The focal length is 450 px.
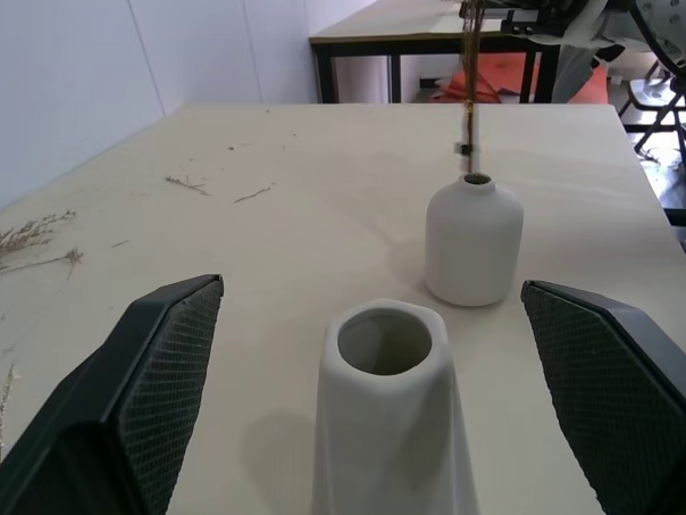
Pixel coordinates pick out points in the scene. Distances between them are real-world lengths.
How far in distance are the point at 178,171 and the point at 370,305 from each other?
1.671 ft

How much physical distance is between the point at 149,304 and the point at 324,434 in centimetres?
8.1

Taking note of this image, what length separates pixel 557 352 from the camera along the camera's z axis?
0.088m

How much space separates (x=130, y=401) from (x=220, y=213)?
0.435 meters

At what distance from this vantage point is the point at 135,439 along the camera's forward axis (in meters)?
0.061

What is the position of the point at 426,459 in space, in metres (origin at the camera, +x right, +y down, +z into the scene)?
(0.025, 0.061, 0.134)

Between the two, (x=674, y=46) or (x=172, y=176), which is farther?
(x=172, y=176)

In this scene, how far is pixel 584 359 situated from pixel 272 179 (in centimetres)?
49.0

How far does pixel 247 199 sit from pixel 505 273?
299mm

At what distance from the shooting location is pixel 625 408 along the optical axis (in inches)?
2.62

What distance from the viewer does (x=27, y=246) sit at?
44.8cm

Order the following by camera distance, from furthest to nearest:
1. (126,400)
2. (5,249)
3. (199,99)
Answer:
(199,99), (5,249), (126,400)

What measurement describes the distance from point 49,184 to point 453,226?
0.565 metres

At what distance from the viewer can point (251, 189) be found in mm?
519

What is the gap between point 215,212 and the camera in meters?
0.482

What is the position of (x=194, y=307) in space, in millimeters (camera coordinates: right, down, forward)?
(-28, 10, 86)

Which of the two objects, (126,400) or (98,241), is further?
(98,241)

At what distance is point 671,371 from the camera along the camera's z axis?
0.062 metres

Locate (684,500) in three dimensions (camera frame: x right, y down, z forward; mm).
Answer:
(46, 33, 60)

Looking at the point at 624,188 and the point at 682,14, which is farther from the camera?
the point at 624,188

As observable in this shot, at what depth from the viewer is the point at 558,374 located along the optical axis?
88 millimetres

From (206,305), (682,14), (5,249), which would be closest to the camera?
(206,305)

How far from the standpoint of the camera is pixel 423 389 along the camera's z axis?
12.5 centimetres
